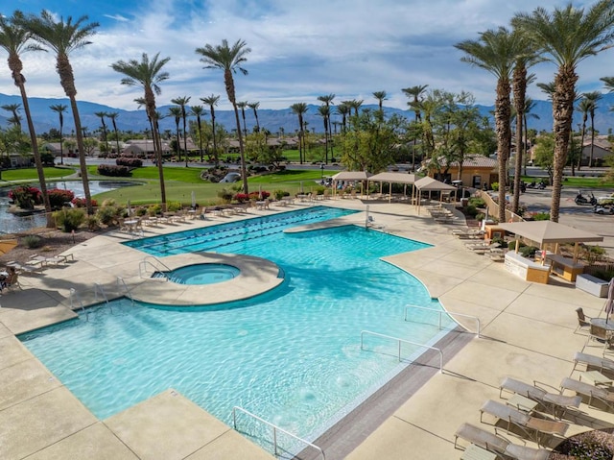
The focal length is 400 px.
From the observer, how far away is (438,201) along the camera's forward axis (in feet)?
123

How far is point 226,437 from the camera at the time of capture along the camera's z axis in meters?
7.54

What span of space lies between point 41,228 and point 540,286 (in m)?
29.1

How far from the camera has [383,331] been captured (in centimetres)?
1266

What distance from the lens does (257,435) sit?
818 cm

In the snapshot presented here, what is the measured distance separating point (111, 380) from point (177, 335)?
2579mm

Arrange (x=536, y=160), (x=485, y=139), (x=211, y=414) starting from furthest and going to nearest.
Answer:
(x=536, y=160) > (x=485, y=139) > (x=211, y=414)

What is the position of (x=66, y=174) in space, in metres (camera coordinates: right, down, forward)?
(-45.45, -10.52, 75.06)

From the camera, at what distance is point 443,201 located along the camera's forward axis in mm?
38281

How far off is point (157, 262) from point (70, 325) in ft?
20.8

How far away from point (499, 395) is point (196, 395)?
7.05 metres

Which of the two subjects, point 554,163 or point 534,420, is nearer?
point 534,420

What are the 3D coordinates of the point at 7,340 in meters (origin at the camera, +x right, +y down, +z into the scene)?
(-8.71, 3.21, 11.53)

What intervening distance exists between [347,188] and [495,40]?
20.9 m

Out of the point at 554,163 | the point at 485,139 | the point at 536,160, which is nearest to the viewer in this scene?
the point at 554,163

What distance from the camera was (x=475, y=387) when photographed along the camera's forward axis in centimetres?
922

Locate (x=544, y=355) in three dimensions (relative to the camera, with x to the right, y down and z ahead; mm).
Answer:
(6343, 3357, 10602)

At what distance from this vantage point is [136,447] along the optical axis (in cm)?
730

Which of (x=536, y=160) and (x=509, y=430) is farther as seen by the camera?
(x=536, y=160)

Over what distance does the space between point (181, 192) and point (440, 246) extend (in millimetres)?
31950

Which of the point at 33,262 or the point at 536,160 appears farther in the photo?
the point at 536,160

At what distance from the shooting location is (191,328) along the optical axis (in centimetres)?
1293

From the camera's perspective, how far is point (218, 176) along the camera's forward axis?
63.8 meters
